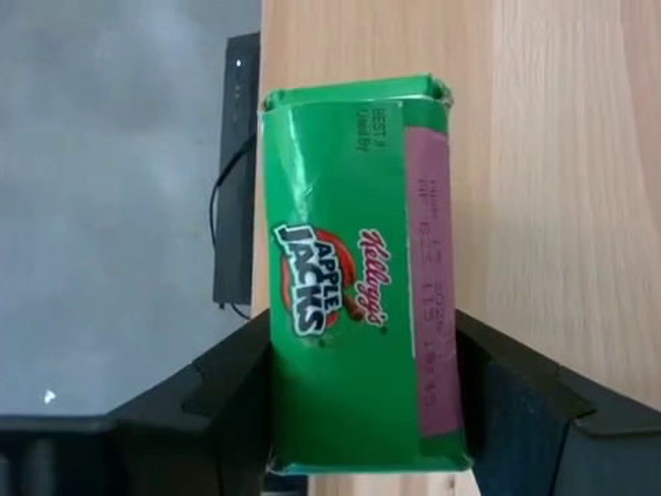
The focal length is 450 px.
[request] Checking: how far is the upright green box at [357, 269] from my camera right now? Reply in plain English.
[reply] In camera coordinates, the upright green box at [357, 269] has a depth of 78 millimetres.
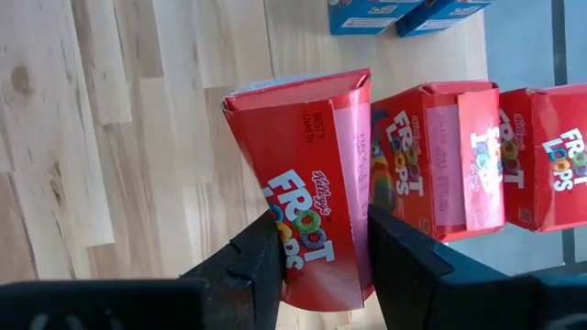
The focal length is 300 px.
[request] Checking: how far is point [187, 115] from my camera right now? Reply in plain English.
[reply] In camera coordinates, point [187, 115] has a depth of 370 millimetres.
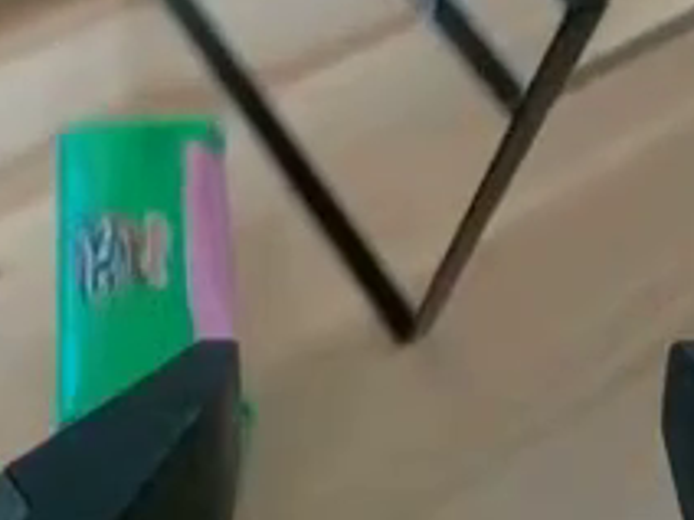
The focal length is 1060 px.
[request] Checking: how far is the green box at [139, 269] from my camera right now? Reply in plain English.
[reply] In camera coordinates, the green box at [139, 269] has a depth of 220 millimetres.
